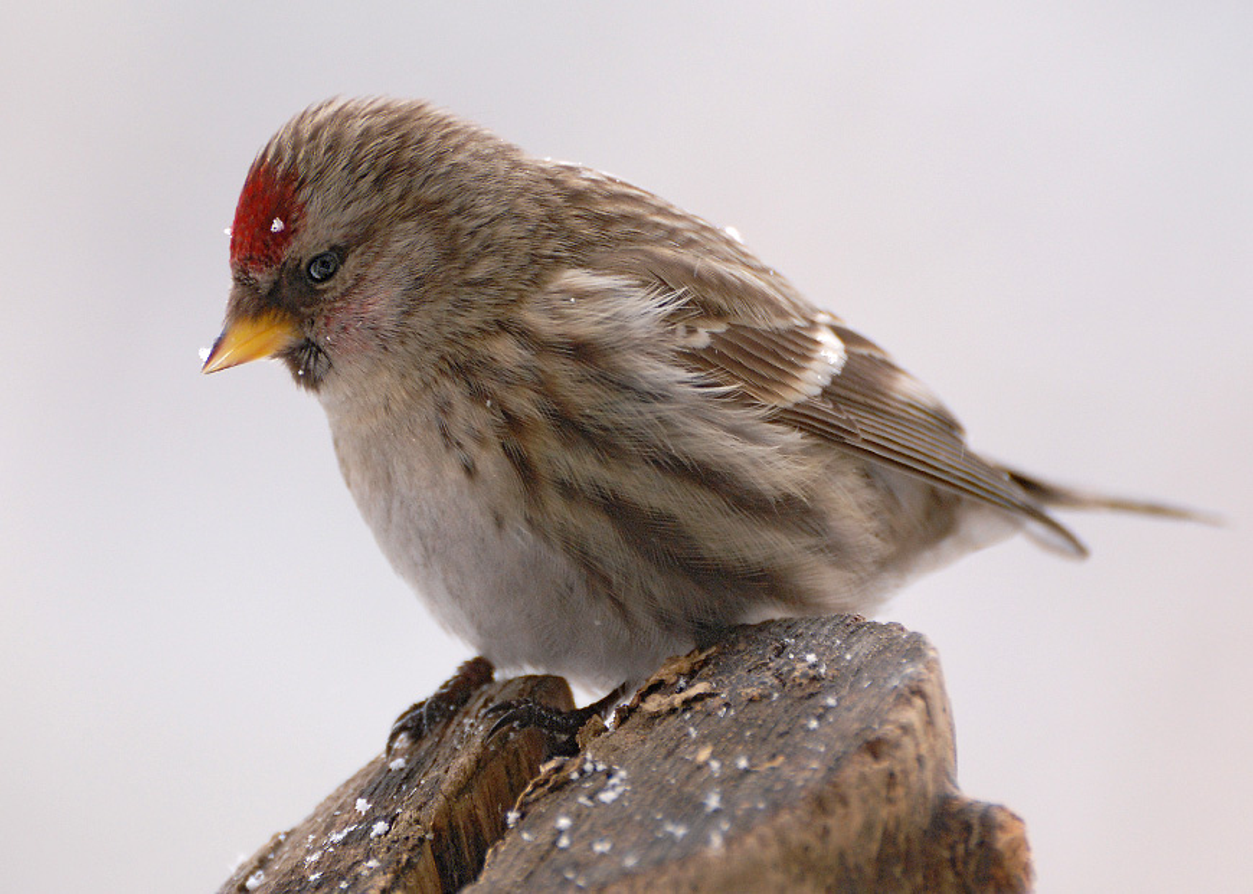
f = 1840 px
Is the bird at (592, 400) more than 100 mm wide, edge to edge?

No.

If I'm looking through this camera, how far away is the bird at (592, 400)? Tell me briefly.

About 197 mm from the camera.

